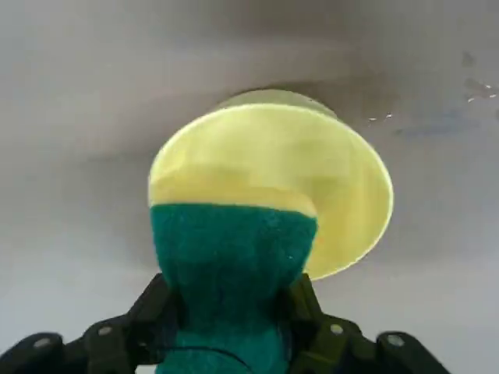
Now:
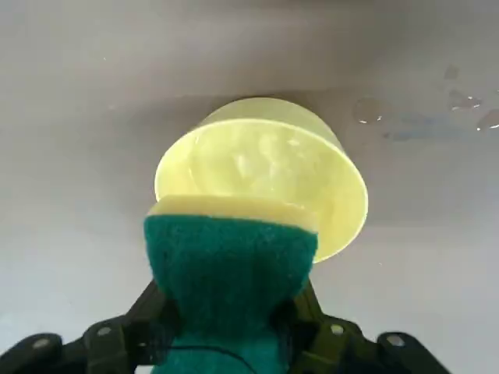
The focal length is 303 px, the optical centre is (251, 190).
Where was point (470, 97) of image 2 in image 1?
[488, 86]
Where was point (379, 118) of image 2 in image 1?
[389, 114]
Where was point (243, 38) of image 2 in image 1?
[250, 26]
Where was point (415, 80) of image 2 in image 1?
[429, 70]
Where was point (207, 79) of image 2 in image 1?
[211, 71]
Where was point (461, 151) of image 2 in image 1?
[477, 146]
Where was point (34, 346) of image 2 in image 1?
on the gripper
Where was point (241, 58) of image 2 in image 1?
[247, 49]
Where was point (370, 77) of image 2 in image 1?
[383, 67]
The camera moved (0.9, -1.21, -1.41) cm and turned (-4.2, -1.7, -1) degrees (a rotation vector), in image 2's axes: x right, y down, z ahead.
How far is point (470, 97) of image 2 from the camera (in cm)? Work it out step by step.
Same point in image 1: (488, 86)
Lens distortion: small
Corrected for the turn = (488, 86) rotated by (4.2, 1.7, 1) degrees = (512, 62)
Shift in x = 512 − 470 = 42 px
Pixels from centre = 512 − 251 = 261 px
Depth = (focal length × move right − pixels from centre × move ahead) / shift = (303 × 0.9 − 261 × (-1.41)) / 42 = (272.7 − (-368.01)) / 42 = 640.71 / 42 = 15.3 cm
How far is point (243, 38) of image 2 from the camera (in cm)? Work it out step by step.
Same point in image 1: (250, 26)
Lens distortion: small
Corrected for the turn = (250, 26) rotated by (4.2, 1.7, 1) degrees = (262, -4)
Shift in y = -4 − 38 = -42 px
Pixels from centre = -4 − 190 = -194 px
Depth = (focal length × move down − pixels from centre × move ahead) / shift = (303 × (-1.21) − (-194) × (-1.41)) / (-42) = (-366.63 − 273.54) / (-42) = -640.17 / (-42) = 15.2 cm
